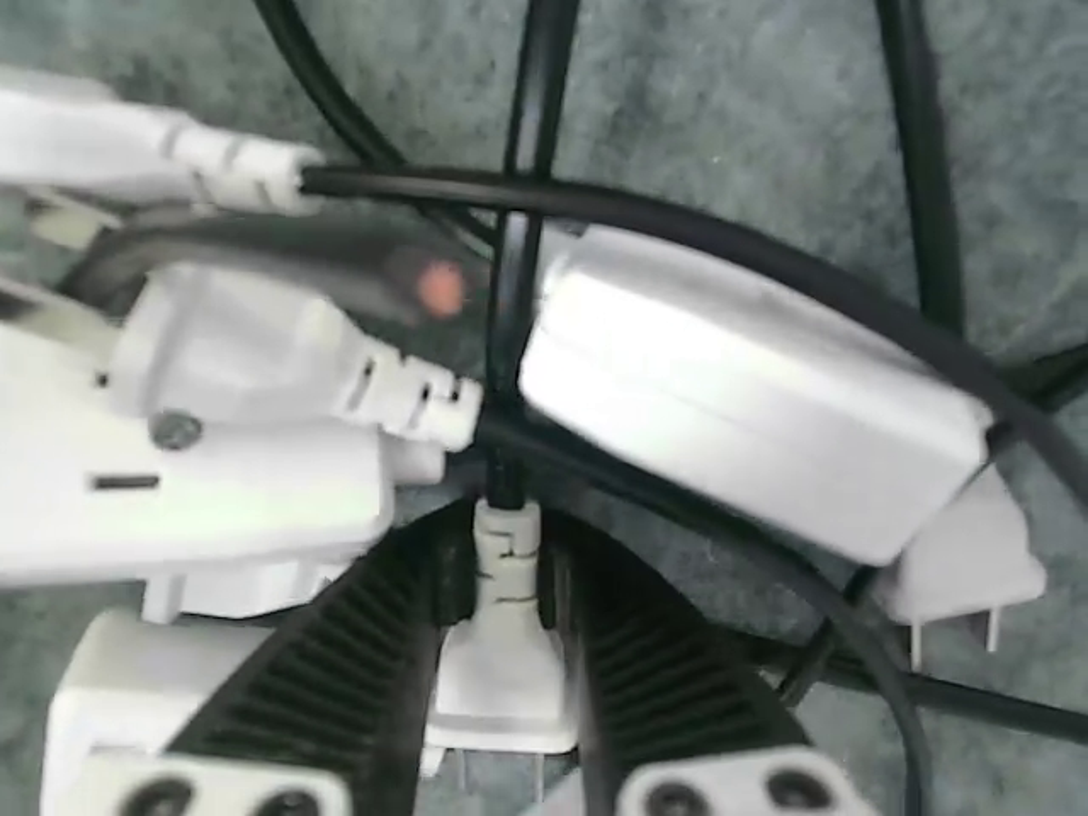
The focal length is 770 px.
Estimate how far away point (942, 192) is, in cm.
12.0
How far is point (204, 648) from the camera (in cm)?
13.3
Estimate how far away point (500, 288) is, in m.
0.107
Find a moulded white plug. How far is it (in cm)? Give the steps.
Location: (497, 672)
Edge pixels: (500, 749), (515, 510)
Size in the image = √((515 - 500)² + (749 - 510)²) = 239 px
True size ≈ 3.9 cm
Depth = focal length · true size / size in the image = 770 · 3.9 / 239 = 12.6 cm
